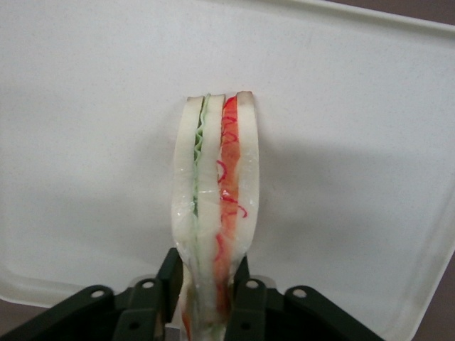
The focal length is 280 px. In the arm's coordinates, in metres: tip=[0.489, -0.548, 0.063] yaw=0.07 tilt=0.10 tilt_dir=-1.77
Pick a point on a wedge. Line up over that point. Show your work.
Wedge: at (216, 192)
Going straight down, the gripper lands at: (209, 262)
Error right in the picture ≈ 0.006 m
Error up in the picture ≈ 0.046 m
Picture right, in the arm's axes = (cos(yaw), sin(yaw)) = (cos(0.07), sin(0.07)) = (0.998, 0.070)
Picture up, in the arm's axes = (-sin(yaw), cos(yaw)) = (-0.070, 0.998)
Move = error right · picture right + error up · picture up = 0.006 · (0.998, 0.070) + 0.046 · (-0.070, 0.998) = (0.003, 0.046) m
Goal = tip + move = (0.489, -0.548) + (0.003, 0.046) = (0.492, -0.502) m
Length of the move = √(0.003² + 0.046²) = 0.046 m
Lined up already (within 0.02 m)? 0.046 ≥ 0.02, so no
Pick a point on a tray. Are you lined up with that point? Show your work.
Tray: at (356, 141)
Going straight down, the gripper lands at: (209, 262)
Error right in the picture ≈ 0.105 m
Error up in the picture ≈ 0.062 m
Picture right, in the arm's axes = (cos(yaw), sin(yaw)) = (cos(0.07), sin(0.07)) = (0.998, 0.070)
Picture up, in the arm's axes = (-sin(yaw), cos(yaw)) = (-0.070, 0.998)
Move = error right · picture right + error up · picture up = 0.105 · (0.998, 0.070) + 0.062 · (-0.070, 0.998) = (0.100, 0.069) m
Goal = tip + move = (0.489, -0.548) + (0.100, 0.069) = (0.589, -0.479) m
Length of the move = √(0.100² + 0.069²) = 0.121 m
Lined up (within 0.02 m)? 0.121 ≥ 0.02, so no
